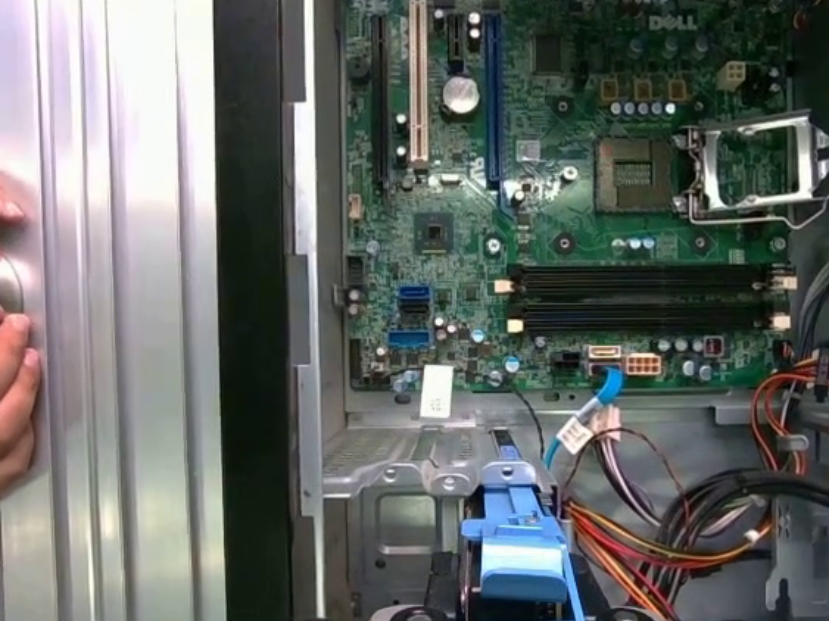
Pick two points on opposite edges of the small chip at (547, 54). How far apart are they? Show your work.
Real span: about 2.2 cm
Edge pixels: (547, 34), (547, 74)
Span in the image = 74 - 34 = 40 px
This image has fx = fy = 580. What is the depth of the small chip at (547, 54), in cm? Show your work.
Distance from the camera = focal length * real span / span in the image = 580 * 2.2 / 40 = 31.9 cm
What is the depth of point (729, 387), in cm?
32.6
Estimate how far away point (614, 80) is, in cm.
31.2
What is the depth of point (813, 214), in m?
0.299
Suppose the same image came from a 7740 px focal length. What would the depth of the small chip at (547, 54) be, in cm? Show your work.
Distance from the camera = focal length * real span / span in the image = 7740 * 2.2 / 40 = 425.7 cm
